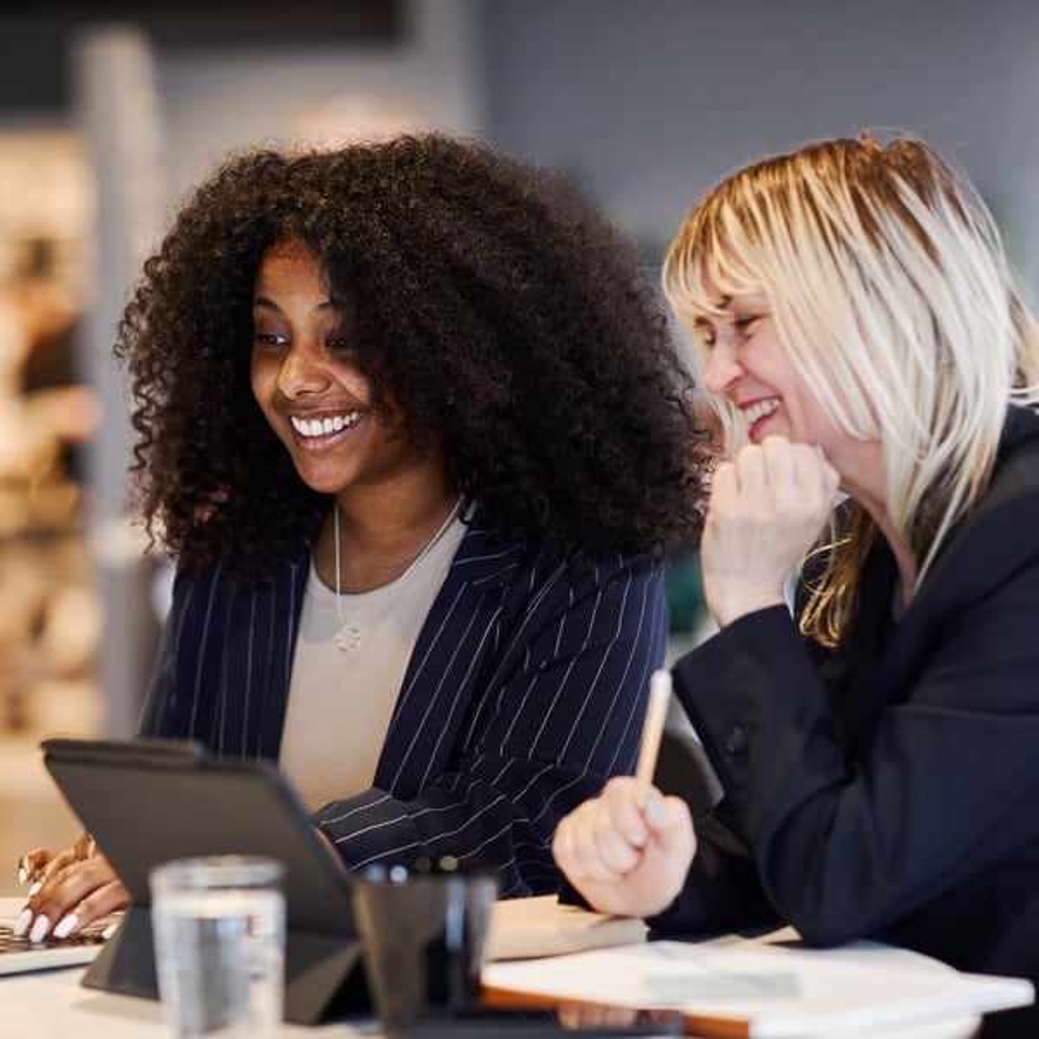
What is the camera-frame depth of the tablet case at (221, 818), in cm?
283.2
